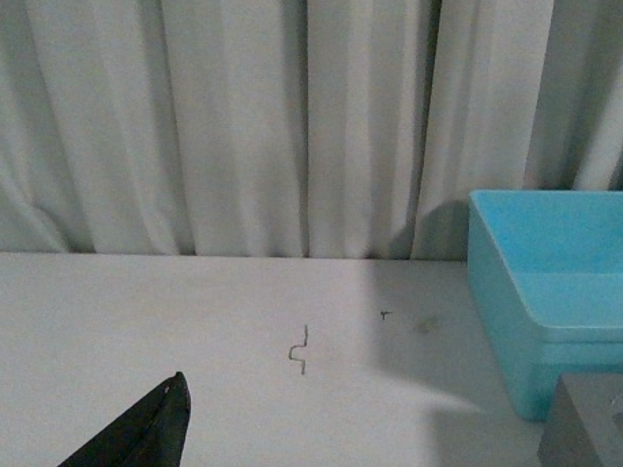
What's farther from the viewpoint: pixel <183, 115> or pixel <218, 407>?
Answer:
Pixel <183, 115>
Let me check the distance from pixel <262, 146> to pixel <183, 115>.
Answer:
3.3 in
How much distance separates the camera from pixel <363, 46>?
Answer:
20.2 in
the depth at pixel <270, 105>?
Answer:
21.9 in
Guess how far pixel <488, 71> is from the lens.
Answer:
20.1 in
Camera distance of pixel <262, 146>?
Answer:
22.8 in
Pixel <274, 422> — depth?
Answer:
17.0 in
